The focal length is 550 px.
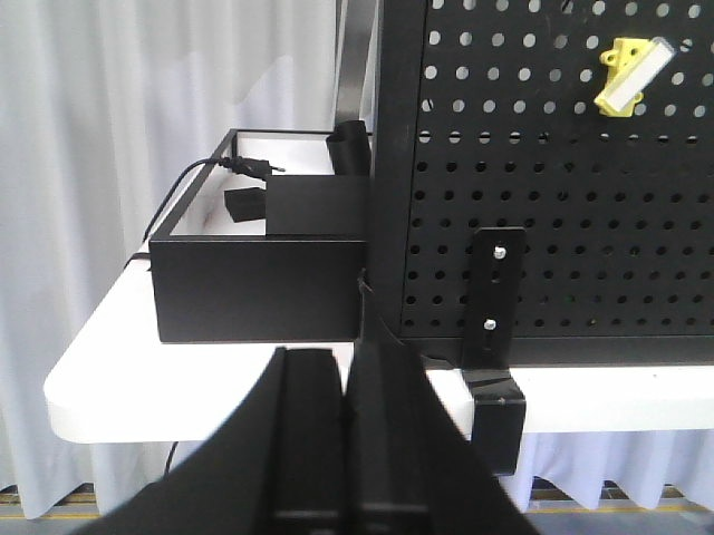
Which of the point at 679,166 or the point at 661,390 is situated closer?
the point at 679,166

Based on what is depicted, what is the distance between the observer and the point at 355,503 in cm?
6.8

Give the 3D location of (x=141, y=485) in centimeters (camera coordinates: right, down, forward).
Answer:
(-45.6, 54.6, 124.8)

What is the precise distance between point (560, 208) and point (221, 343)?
0.741 ft

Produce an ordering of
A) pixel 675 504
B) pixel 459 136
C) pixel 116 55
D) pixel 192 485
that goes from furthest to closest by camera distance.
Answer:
pixel 675 504
pixel 116 55
pixel 459 136
pixel 192 485

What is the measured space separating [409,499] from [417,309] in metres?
0.26

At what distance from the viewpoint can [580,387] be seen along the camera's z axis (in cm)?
33.5

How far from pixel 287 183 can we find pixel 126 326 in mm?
151

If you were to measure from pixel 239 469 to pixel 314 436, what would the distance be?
15 mm

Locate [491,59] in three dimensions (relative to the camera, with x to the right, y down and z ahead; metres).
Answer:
(0.074, -0.092, 0.278)

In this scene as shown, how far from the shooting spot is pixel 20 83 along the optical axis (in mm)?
963

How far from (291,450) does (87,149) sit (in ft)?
3.51

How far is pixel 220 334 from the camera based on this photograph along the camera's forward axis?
36.1cm

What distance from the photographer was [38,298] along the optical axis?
3.643 feet

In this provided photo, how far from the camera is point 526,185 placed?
0.993ft

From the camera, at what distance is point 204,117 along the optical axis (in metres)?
1.04

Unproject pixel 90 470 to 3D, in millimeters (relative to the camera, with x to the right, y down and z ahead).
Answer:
(-584, 527, 1282)

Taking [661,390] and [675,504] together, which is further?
[675,504]

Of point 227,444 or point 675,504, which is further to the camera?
point 675,504

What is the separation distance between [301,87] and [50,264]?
1.980 ft

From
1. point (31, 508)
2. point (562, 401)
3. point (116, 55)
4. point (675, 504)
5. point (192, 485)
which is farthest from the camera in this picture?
point (675, 504)

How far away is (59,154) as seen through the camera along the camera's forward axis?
985mm

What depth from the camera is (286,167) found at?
2.305 feet
